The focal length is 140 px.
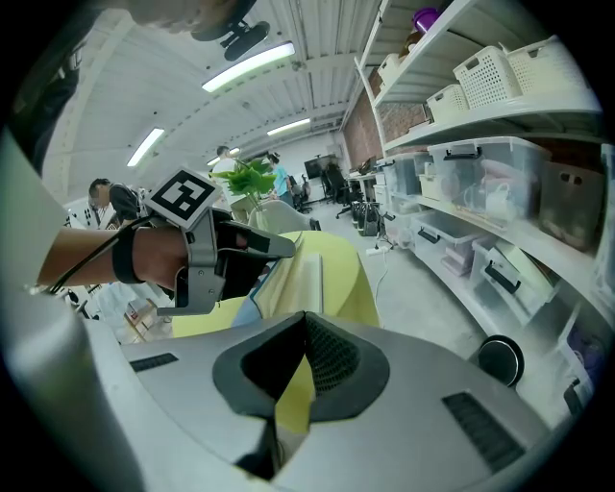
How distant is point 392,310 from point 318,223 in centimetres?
77.0

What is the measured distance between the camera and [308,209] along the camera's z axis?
457.9cm

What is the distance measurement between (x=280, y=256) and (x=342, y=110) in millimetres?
4972

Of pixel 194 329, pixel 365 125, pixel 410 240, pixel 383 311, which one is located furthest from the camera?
pixel 365 125

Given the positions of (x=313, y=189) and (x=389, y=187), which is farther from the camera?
(x=313, y=189)

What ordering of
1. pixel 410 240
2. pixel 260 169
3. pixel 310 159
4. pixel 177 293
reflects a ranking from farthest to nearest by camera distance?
pixel 310 159 → pixel 410 240 → pixel 260 169 → pixel 177 293

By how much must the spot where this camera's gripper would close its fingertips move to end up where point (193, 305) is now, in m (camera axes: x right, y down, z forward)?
(-0.107, 0.009, 0.011)

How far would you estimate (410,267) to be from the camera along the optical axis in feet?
3.641

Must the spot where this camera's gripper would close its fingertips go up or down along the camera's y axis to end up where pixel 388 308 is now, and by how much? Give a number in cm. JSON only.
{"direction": "down", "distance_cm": 39.6}

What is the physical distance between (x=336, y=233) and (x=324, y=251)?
1.942 m

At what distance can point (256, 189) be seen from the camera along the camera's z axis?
0.407 metres

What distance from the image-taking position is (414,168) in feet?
2.606

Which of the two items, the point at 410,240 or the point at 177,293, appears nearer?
the point at 177,293

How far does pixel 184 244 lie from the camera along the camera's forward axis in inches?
4.82

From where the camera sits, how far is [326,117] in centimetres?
364.9

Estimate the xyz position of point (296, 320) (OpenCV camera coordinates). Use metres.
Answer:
(-0.007, 0.054, 0.096)

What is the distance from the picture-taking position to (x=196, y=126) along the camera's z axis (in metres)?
2.167

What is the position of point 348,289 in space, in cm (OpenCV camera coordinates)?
(6.9, 7.7, 23.3)

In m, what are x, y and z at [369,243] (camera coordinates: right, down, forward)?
(0.753, -0.003, 1.673)

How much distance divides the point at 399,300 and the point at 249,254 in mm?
1103

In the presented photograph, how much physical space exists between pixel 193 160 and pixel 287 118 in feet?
10.292

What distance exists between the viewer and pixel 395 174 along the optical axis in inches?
37.93

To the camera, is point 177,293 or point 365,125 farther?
point 365,125

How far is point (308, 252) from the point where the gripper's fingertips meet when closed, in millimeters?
287

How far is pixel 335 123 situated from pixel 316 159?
145.8 centimetres

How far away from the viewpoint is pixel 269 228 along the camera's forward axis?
1.036 m

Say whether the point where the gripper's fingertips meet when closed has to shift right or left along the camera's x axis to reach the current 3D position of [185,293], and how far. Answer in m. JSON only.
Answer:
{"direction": "left", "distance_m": 0.119}
